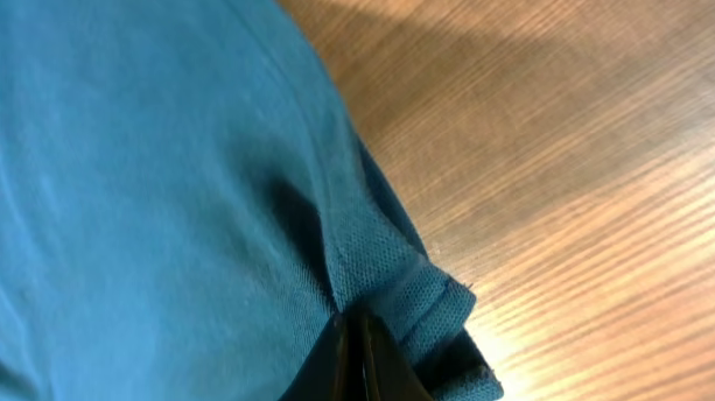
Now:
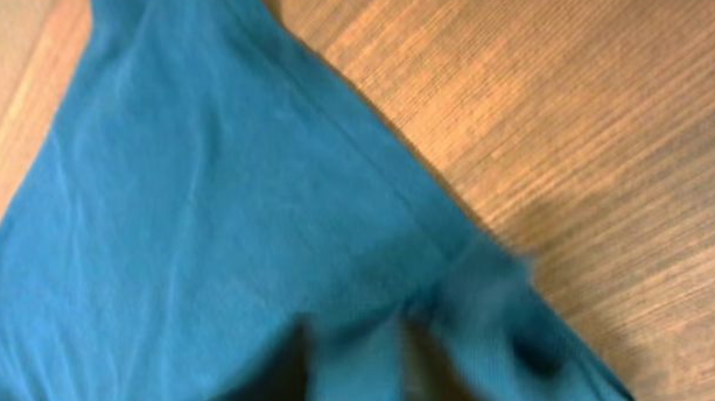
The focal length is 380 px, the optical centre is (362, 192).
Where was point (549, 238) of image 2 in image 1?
[402, 17]
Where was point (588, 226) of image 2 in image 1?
[435, 0]
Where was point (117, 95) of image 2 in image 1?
out of view
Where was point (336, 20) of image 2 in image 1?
out of view
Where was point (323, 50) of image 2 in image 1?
out of view
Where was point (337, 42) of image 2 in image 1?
out of view
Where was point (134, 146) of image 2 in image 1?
out of view
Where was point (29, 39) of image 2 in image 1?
out of view
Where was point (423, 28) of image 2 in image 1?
out of view
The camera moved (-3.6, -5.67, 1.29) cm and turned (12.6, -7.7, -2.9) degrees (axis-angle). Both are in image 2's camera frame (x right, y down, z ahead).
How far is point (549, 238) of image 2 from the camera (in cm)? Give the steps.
Same point in image 1: (402, 17)
Lens distortion: small
Without the rotation = (402, 17) rotated by (-12.6, 7.7, 2.9) degrees = (456, 111)
Parallax in y = 111 - 238 = -127 px
Pixels from centre = 111 - 192 = -81 px
Depth = (focal length * move down - pixels from centre * move ahead) / parallax = (380 * (-5.67) - (-81) * 1.29) / (-127) = (-2154.6 - (-104.49)) / (-127) = -2050.11 / (-127) = 16.1 cm
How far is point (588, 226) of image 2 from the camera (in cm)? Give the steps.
Same point in image 1: (435, 0)
Lens distortion: small
Without the rotation = (435, 0) rotated by (-12.6, 7.7, 2.9) degrees = (489, 96)
Parallax in y = 96 - 226 = -130 px
Pixels from centre = 96 - 192 = -96 px
Depth = (focal length * move down - pixels from centre * move ahead) / parallax = (380 * (-5.67) - (-96) * 1.29) / (-130) = (-2154.6 - (-123.84)) / (-130) = -2030.76 / (-130) = 15.6 cm
